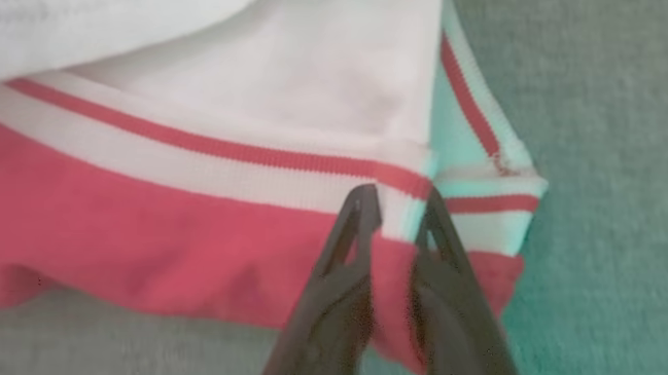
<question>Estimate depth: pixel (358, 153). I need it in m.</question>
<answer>About 0.103 m.</answer>
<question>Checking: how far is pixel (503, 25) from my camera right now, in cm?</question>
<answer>About 10.8 cm.</answer>
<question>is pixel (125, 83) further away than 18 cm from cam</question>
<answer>No.</answer>
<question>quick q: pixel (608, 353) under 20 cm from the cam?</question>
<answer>Yes.</answer>
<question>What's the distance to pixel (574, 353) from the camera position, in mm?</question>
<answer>About 108 mm.</answer>
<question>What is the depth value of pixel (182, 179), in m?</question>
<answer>About 0.114 m.</answer>
